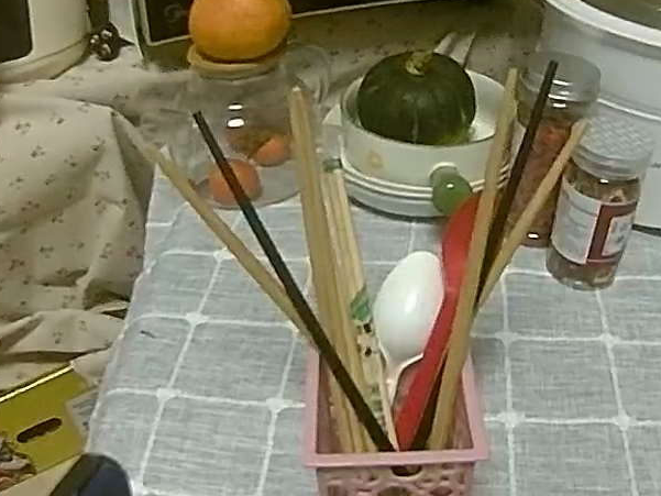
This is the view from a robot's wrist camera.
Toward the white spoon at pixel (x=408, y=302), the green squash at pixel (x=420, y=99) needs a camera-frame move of 8 millimetres left, 152 millimetres down and 215 millimetres back.
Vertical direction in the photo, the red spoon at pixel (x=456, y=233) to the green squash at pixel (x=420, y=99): up.
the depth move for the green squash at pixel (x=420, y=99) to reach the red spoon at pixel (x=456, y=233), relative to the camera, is closer
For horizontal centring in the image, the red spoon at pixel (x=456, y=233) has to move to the left.
